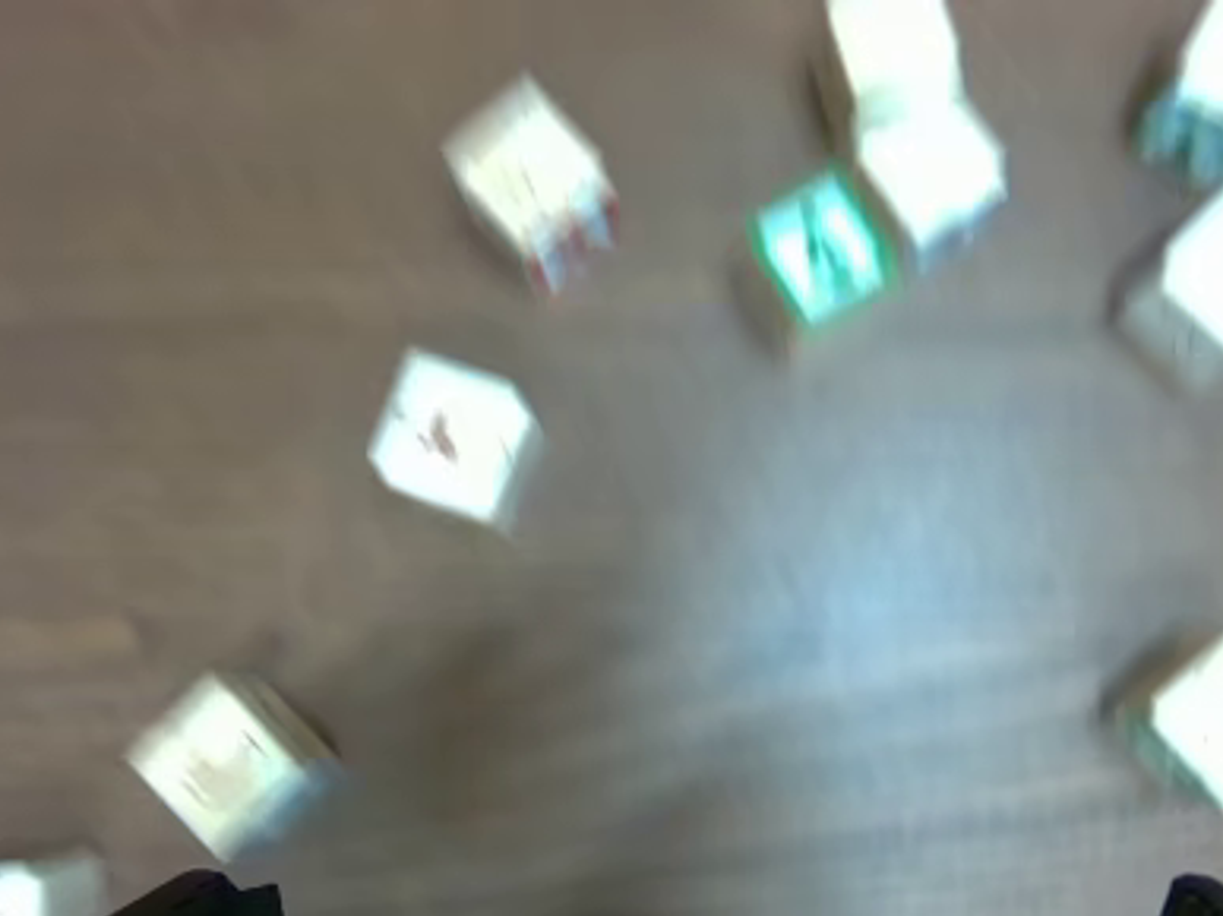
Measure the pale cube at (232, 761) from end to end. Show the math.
Actual span ~ 3.9 cm
Endpoints: (176, 705), (290, 819)
Apparent span = sqrt((290 - 176)**2 + (819 - 705)**2) = 161 px
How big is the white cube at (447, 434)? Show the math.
Actual span ~ 3.7 cm
Endpoints: (385, 413), (529, 463)
Apparent span = sqrt((529 - 385)**2 + (463 - 413)**2) = 152 px
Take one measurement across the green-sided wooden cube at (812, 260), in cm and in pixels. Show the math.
Actual span ~ 3.2 cm
Endpoints: (777, 204), (845, 314)
Apparent span = sqrt((845 - 777)**2 + (314 - 204)**2) = 129 px
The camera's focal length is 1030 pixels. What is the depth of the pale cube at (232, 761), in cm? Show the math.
Distance from the camera = focal length * actual span / apparent span = 1030 * 3.9 / 161 = 25.0 cm
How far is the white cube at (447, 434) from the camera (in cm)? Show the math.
Distance from the camera = focal length * actual span / apparent span = 1030 * 3.7 / 152 = 25.1 cm
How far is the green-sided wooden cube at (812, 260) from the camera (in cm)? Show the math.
Distance from the camera = focal length * actual span / apparent span = 1030 * 3.2 / 129 = 25.6 cm
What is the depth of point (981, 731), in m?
0.275
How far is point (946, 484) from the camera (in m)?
0.281
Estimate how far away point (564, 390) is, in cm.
28.4
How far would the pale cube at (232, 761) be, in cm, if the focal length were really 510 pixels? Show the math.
Distance from the camera = focal length * actual span / apparent span = 510 * 3.9 / 161 = 12.4 cm
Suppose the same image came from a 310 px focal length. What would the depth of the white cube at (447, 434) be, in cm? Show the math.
Distance from the camera = focal length * actual span / apparent span = 310 * 3.7 / 152 = 7.5 cm
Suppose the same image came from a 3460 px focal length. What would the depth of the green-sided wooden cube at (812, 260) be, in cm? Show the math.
Distance from the camera = focal length * actual span / apparent span = 3460 * 3.2 / 129 = 85.8 cm
